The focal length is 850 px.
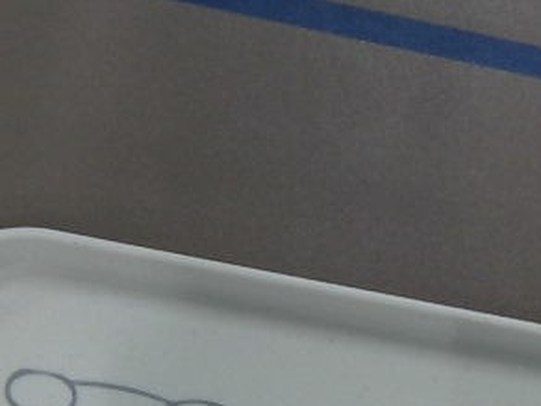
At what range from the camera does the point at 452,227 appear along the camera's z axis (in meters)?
0.24

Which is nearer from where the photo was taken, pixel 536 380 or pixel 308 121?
pixel 536 380

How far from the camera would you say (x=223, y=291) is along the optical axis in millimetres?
236

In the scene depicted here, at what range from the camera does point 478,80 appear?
0.823ft

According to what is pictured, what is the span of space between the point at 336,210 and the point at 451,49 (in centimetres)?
6.0

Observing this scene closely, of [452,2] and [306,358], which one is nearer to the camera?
[306,358]

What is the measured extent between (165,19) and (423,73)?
0.08 metres

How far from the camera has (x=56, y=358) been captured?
235mm

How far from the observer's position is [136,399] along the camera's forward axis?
0.758 ft

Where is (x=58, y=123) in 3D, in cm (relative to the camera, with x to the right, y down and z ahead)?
(-5.9, -2.2, 25.3)

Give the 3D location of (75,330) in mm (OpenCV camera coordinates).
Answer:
(-52, 34, 236)

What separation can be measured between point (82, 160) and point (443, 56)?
4.26 inches

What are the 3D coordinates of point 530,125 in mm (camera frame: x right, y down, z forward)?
(77, -23, 247)

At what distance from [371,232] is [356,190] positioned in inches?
0.52

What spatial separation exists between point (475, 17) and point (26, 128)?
0.439 ft

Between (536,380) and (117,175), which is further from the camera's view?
(117,175)

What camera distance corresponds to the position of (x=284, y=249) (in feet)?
0.79

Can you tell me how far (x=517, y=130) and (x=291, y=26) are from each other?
7.3 centimetres

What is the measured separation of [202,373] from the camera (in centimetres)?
23.2

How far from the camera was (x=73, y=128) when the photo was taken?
25.3 cm

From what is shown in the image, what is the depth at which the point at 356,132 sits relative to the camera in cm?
24.9
